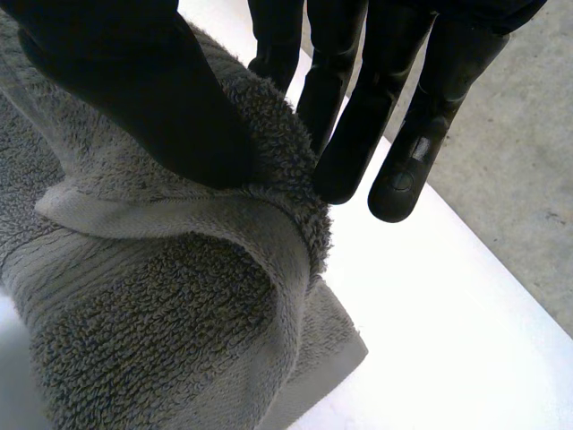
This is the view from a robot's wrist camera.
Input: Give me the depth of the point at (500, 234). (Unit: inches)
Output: Roughly 23.5 in
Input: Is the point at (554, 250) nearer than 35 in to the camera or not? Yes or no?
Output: Yes
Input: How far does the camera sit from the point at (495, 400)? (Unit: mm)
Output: Roughly 382 mm
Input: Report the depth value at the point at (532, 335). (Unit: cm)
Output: Roughly 50.2 cm
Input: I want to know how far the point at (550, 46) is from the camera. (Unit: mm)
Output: Roughly 506 mm
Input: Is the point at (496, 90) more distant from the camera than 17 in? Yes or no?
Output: Yes
